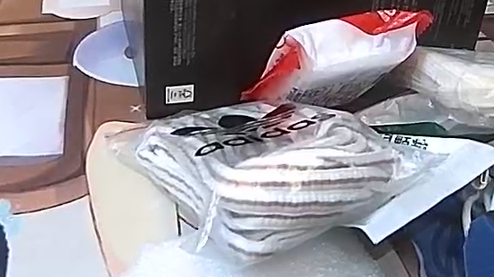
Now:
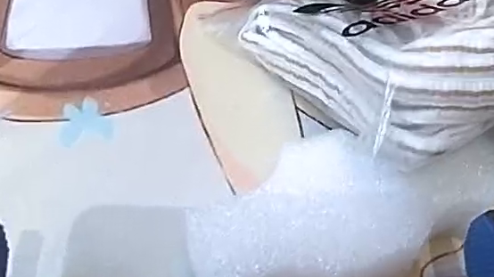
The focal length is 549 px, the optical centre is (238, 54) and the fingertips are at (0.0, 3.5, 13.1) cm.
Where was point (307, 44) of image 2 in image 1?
[181, 161]
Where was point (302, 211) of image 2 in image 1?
out of view
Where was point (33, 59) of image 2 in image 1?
out of view
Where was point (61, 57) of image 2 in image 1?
out of view
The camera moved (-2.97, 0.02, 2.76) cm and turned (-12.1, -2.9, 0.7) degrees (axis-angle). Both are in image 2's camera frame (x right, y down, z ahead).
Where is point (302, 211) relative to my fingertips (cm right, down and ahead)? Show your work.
Match in image 1: out of view, so can't triangulate
Depth: about 11.8 cm
Right of the camera = (x - centre x) * depth / focal length = (302 - 238) * 11.8 / 549 = 1.4 cm
Down from the camera = (y - centre y) * depth / focal length = (211 - 54) * 11.8 / 549 = 3.4 cm
From the fingertips = (right, down, depth) - fingertips = (1.4, 3.4, 11.8) - (0.0, 3.5, 13.1) = (1.4, -0.1, -1.3) cm
Between the fingers? yes
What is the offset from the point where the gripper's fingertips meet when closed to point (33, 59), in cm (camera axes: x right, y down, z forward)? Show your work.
Match in image 1: out of view, so can't triangulate
Depth: about 18.7 cm
Right of the camera: about -7.3 cm
Down from the camera: about 0.2 cm
From the fingertips = (right, down, depth) - fingertips = (-7.3, 0.2, 18.7) - (0.0, 3.5, 13.1) = (-7.3, -3.3, 5.6) cm
Between the fingers? no
